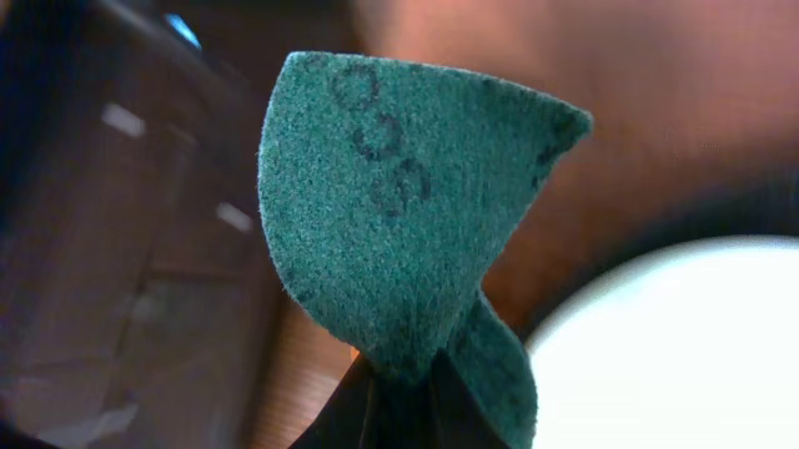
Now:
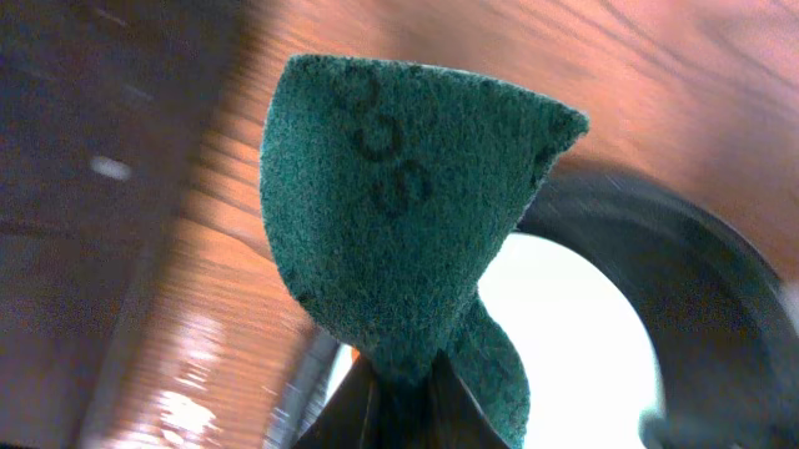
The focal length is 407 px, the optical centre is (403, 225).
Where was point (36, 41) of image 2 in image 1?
[193, 111]
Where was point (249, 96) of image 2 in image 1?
hidden
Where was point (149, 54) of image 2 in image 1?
hidden
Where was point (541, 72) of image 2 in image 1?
[769, 24]
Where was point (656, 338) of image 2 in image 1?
out of view
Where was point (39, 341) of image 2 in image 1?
[190, 396]
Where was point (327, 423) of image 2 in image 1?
on the gripper
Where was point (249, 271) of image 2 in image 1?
hidden
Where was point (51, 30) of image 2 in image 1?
[204, 98]
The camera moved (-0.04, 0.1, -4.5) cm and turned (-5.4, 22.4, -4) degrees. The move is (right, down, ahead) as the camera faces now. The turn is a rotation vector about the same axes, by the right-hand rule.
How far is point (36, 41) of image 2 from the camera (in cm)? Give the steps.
In image 1: (193, 111)
Lens distortion: small
Without the rotation = (193, 111) rotated by (5.4, -22.4, 4) degrees = (-78, -13)
Shift in x = -78 - 36 = -114 px
Pixels from centre = -78 - 403 = -481 px
Depth = (focal length × move right - pixels from centre × move ahead) / shift = (407 × (-0.04) - (-481) × (-4.5)) / (-114) = (-16.28 - 2164.5) / (-114) = -2180.78 / (-114) = 19.1 cm
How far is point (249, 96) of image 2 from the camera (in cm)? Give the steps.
In image 1: hidden, so can't triangulate
Depth ≈ 21.7 cm
